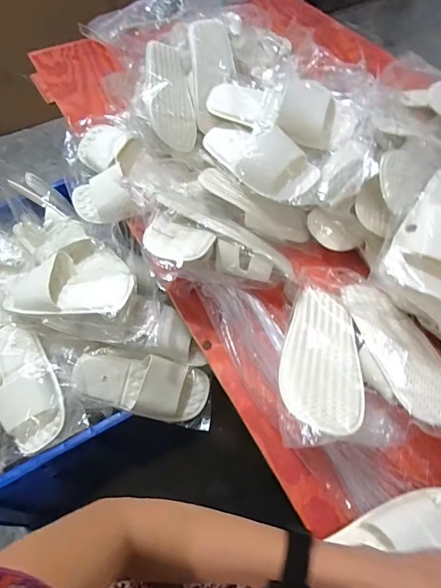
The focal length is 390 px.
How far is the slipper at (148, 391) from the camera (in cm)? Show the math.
Edge pixels: (73, 367), (207, 400)
Real size parallel to the image plane ≈ 24.2 cm
Size in pixels = √((207 - 73)² + (400 - 367)²) = 138 px
Depth = focal length × real size / size in pixels = 390 × 24.2 / 138 = 68.4 cm
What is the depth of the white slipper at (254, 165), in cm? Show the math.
Edge pixels: (213, 128), (295, 199)
Real size parallel to the image plane ≈ 19.1 cm
Size in pixels = √((295 - 213)² + (199 - 128)²) = 108 px
Depth = focal length × real size / size in pixels = 390 × 19.1 / 108 = 69.0 cm
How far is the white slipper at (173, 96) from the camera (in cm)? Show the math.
Edge pixels: (154, 40), (179, 151)
Real size parallel to the image plane ≈ 21.2 cm
Size in pixels = √((179 - 154)² + (151 - 40)²) = 114 px
Depth = focal length × real size / size in pixels = 390 × 21.2 / 114 = 72.5 cm
